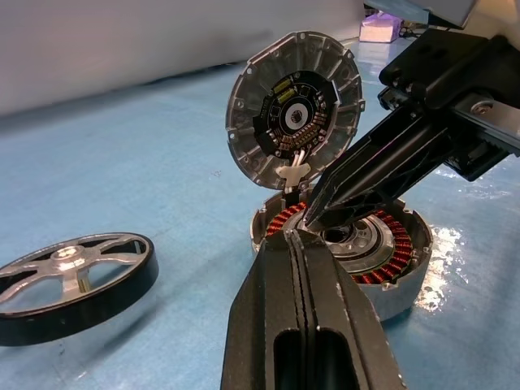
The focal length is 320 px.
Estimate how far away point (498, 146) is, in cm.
12.3
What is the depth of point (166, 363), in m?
0.161
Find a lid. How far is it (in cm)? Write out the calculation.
Pixel: (296, 105)
Edges: (236, 163), (351, 53)
Size in pixels = sqrt((351 - 236)^2 + (163 - 53)^2) = 159 px
Real size: about 8.6 cm
Depth = focal length * real size / size in pixels = 320 * 8.6 / 159 = 17.3 cm
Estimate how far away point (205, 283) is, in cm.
20.5
